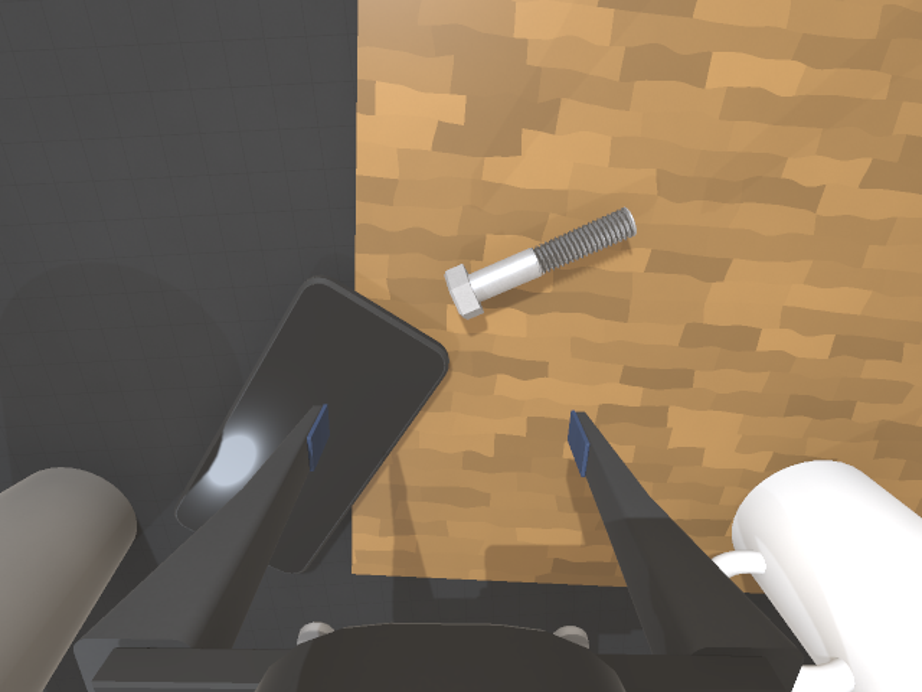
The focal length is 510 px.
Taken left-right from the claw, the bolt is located 3.2 centimeters to the right.
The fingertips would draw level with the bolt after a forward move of 5.4 centimeters.
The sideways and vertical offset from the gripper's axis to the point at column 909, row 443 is 21.6 centimeters to the right and 5.3 centimeters down.
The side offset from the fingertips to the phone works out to 6.0 centimeters to the left.
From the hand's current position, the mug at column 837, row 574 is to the right.
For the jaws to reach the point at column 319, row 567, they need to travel 6.9 centimeters to the left, 12.5 centimeters down and 6.8 centimeters forward.
